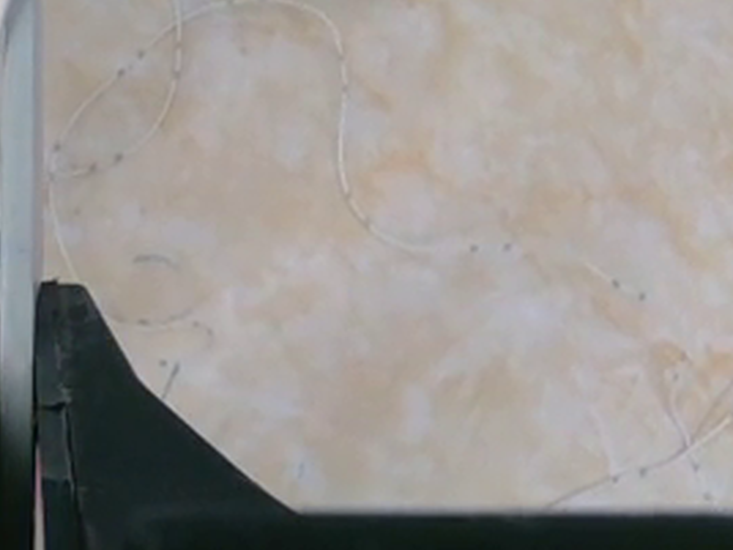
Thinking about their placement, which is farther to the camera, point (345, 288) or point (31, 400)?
point (345, 288)

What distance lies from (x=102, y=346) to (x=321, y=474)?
41.8cm

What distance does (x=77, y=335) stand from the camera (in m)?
0.118

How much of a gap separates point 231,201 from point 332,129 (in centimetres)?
6.0

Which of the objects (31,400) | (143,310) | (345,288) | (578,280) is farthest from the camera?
(578,280)

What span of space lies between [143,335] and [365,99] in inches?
6.05

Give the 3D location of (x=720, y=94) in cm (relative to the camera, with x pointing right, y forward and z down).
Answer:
(16.9, 63.5, -9.1)

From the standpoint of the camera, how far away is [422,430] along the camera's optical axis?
548 millimetres

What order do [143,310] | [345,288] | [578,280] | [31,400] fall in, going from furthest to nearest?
[578,280] > [345,288] > [143,310] > [31,400]

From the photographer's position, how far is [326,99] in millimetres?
558

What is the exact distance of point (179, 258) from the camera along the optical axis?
1.707 feet

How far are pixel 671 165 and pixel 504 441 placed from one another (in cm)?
16.2

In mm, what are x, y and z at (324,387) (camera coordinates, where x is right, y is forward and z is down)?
(-20, 535, 48)

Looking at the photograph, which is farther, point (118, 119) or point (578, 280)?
point (578, 280)

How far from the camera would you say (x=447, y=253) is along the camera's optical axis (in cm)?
56.7

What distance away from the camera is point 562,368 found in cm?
57.8

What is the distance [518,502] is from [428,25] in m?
0.220

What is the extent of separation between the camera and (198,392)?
51.4cm

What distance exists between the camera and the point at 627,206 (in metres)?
0.605

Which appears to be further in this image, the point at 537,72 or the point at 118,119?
the point at 537,72

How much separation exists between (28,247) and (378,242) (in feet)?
1.414

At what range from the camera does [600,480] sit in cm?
57.5

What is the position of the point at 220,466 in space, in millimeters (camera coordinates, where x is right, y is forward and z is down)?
(-11, 89, 14)
